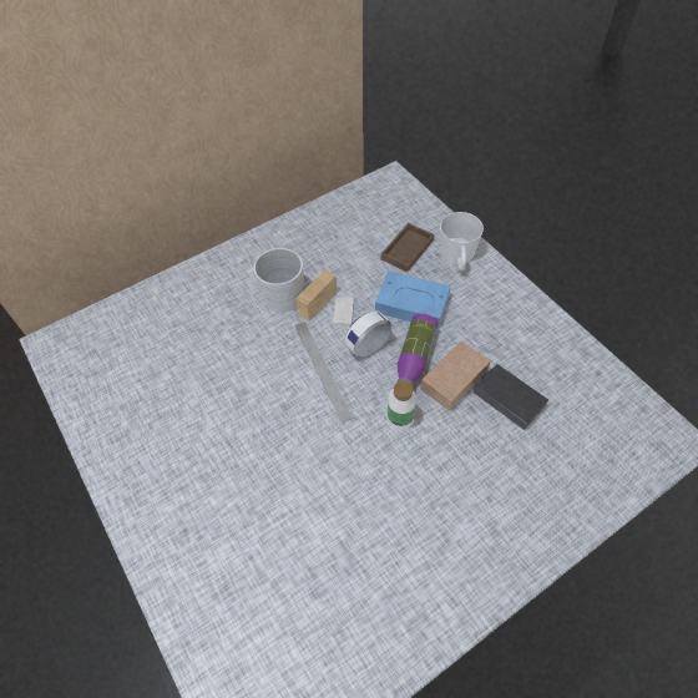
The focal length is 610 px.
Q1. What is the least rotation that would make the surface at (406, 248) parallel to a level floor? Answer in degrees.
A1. 1

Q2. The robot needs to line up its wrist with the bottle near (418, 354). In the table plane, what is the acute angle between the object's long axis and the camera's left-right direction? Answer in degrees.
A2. 72

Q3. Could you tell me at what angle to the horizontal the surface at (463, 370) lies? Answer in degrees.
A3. 0

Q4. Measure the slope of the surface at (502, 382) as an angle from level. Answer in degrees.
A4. 0

